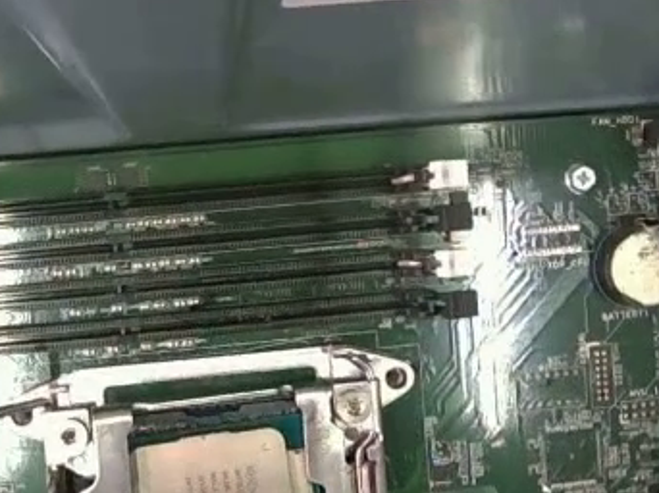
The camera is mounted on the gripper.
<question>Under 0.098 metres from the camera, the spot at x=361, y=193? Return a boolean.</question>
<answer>false</answer>
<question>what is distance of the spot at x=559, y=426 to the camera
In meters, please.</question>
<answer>0.207</answer>
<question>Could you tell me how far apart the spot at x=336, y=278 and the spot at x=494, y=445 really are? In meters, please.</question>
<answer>0.062</answer>
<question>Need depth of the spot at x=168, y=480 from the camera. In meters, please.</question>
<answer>0.181</answer>
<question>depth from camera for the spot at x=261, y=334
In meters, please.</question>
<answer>0.192</answer>
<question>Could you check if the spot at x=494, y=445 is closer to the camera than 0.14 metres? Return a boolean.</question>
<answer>false</answer>
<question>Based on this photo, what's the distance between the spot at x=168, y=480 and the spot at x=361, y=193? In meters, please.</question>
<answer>0.085</answer>
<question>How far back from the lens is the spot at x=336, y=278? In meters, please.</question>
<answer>0.194</answer>
